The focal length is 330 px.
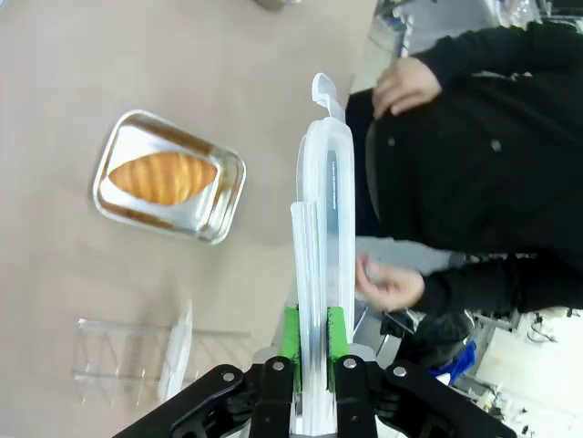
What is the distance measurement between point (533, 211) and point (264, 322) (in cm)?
46.7

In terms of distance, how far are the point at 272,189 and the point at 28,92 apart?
15.09 inches

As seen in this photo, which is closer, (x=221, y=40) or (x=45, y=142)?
(x=45, y=142)

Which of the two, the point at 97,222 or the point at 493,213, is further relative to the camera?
the point at 493,213

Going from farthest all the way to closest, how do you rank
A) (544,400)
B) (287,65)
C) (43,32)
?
(544,400), (287,65), (43,32)

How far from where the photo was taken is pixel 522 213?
41.8cm

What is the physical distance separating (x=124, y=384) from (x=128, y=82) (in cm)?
42.4

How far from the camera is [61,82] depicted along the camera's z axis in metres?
0.321

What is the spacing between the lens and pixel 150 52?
1.233 feet

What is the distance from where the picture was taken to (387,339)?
227.6 cm

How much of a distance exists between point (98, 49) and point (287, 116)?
0.988 feet

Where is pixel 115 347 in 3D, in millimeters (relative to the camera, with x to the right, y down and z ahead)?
(-240, 165, 405)

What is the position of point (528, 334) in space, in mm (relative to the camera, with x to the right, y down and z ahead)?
(3362, 1446, 3566)

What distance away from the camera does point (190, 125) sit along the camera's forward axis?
426 mm

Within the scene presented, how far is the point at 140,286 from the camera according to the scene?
1.371ft

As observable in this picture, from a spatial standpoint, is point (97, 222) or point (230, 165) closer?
point (97, 222)

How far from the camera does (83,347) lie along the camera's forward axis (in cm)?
38.1

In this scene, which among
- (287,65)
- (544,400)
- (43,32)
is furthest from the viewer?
(544,400)

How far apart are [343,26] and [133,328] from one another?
620 mm

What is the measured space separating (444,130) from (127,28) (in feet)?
1.655

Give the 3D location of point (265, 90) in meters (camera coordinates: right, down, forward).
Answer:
(-0.031, -0.212, 0.477)

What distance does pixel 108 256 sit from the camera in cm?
39.0

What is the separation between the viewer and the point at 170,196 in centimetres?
37.3
